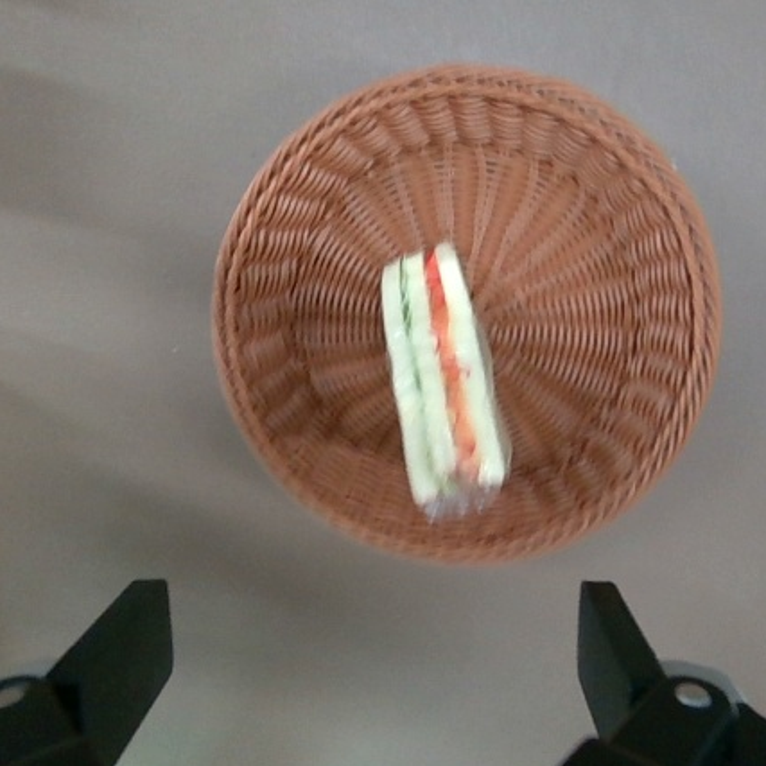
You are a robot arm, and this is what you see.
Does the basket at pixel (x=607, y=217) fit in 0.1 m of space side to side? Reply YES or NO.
NO

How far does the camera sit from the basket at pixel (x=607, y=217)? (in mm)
Along the camera's viewing axis, the basket at pixel (x=607, y=217) is 424 mm out.

